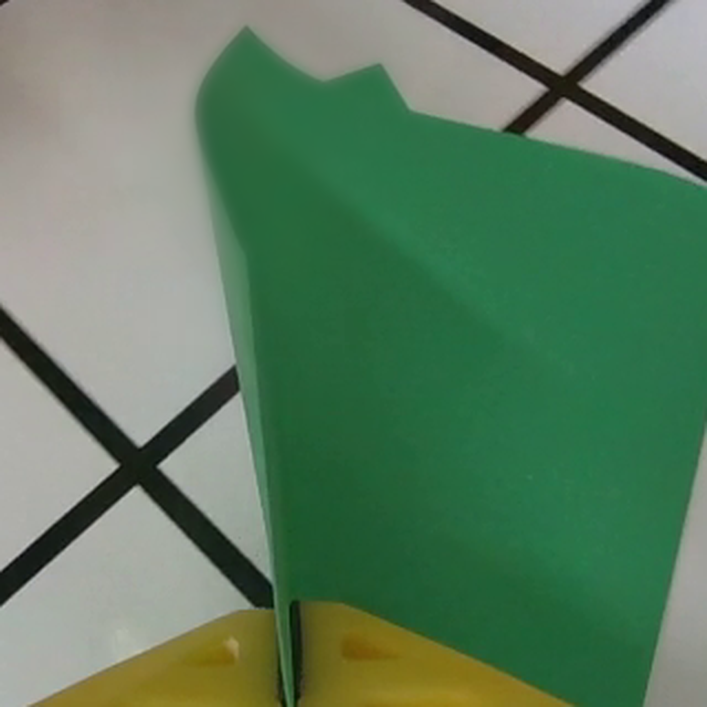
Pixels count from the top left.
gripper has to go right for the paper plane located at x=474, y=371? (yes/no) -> yes
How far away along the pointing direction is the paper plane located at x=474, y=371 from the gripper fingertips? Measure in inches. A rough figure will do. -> 2 in
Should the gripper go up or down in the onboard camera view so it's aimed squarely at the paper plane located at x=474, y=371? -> up
